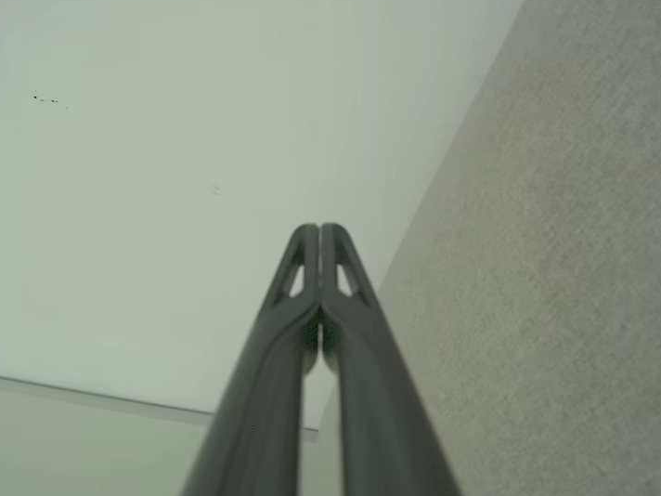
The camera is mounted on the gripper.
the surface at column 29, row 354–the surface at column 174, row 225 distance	52 centimeters
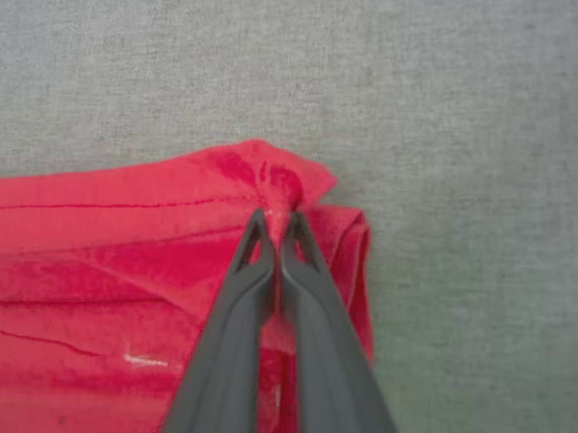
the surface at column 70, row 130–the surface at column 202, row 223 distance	9 centimeters
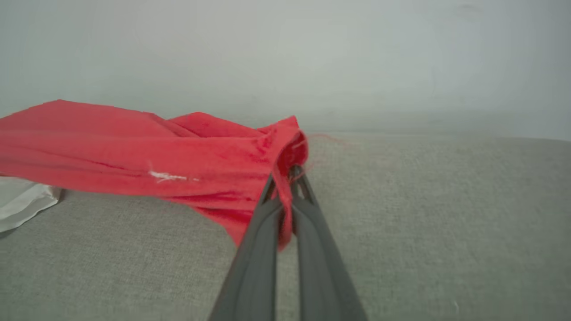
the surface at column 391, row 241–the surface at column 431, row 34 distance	27 centimeters
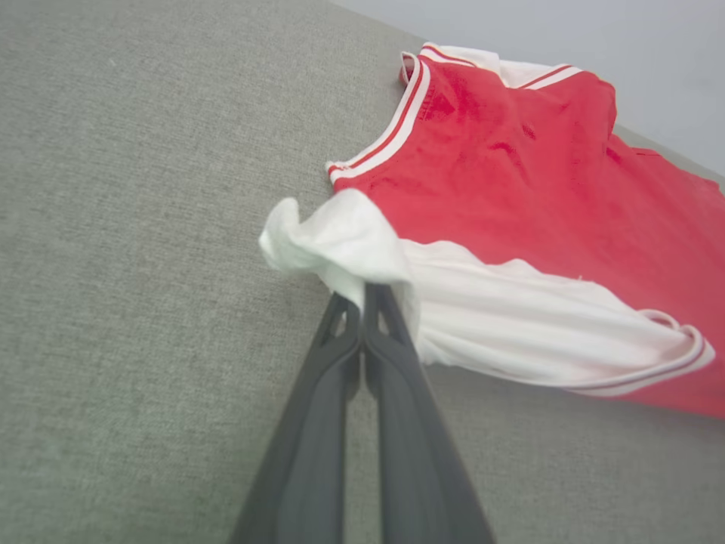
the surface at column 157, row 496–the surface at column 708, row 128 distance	93 centimeters
